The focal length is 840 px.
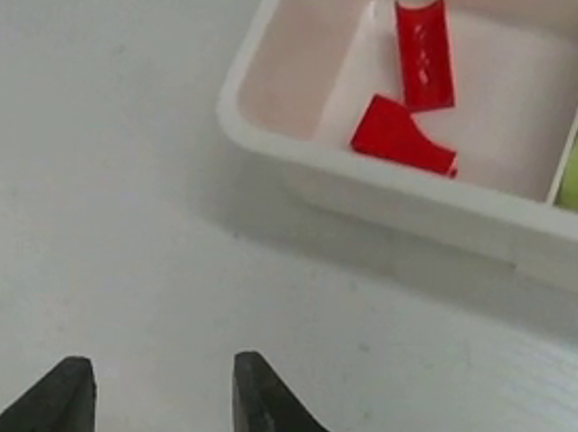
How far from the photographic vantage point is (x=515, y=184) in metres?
0.269

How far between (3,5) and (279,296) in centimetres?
17.3

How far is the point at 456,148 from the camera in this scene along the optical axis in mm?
277

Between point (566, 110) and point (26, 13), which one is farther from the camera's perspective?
point (26, 13)

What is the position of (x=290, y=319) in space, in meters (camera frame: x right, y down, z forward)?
(0.000, 0.034, 0.271)

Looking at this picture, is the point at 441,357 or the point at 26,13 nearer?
the point at 441,357

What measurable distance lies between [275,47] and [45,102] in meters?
0.116

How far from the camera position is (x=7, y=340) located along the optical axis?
0.287m

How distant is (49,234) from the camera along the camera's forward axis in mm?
298

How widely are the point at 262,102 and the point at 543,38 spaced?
100 mm

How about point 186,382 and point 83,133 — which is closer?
point 186,382

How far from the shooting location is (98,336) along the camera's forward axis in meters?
0.281

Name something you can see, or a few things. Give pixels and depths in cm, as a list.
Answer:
- tray (241, 102): 23.4 cm

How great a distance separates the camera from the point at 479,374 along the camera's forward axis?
255 millimetres

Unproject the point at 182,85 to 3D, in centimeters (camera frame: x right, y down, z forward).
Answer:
(-4.0, -4.8, 30.8)

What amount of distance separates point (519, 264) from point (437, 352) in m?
0.036

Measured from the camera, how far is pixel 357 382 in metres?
0.261

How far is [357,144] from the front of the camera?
0.264 m
